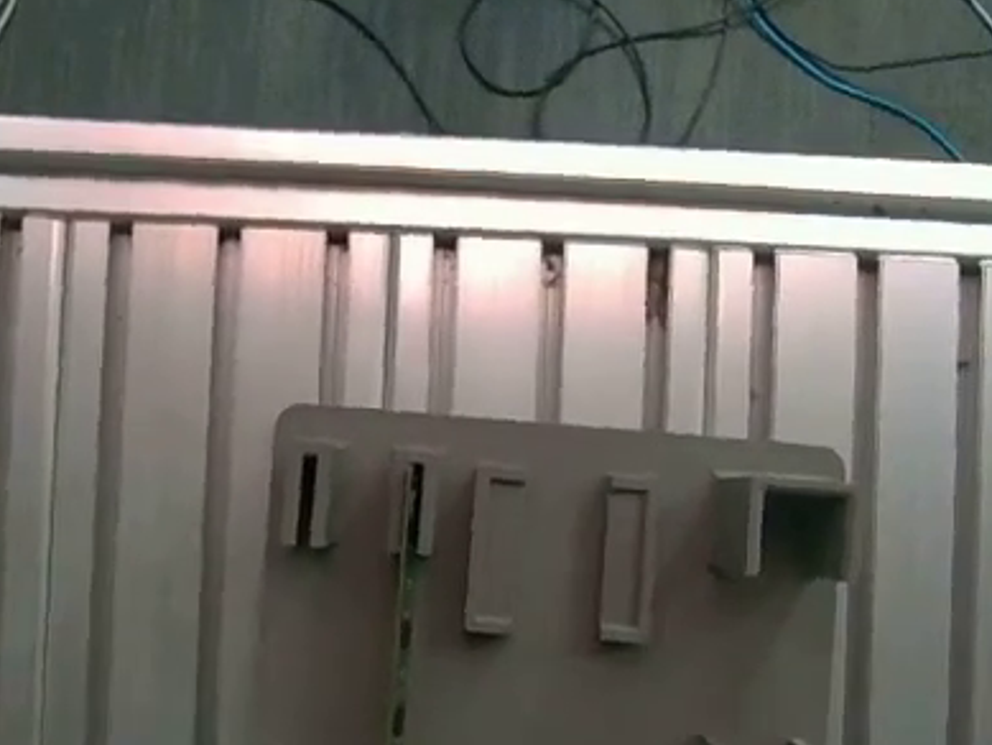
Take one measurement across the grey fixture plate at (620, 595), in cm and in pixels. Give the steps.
Actual span: about 20.5 cm
Edge pixels: (258, 668), (826, 701)
Apparent span = sqrt((826 - 258)^2 + (701 - 668)^2) = 569 px
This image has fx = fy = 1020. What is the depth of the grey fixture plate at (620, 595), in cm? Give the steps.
Distance = focal length * actual span / apparent span = 1020 * 20.5 / 569 = 36.7 cm
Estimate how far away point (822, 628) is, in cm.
36.6
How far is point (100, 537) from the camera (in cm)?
36.8
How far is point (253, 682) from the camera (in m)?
0.364
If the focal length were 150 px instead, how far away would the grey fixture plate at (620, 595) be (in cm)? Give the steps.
Distance = focal length * actual span / apparent span = 150 * 20.5 / 569 = 5.4 cm
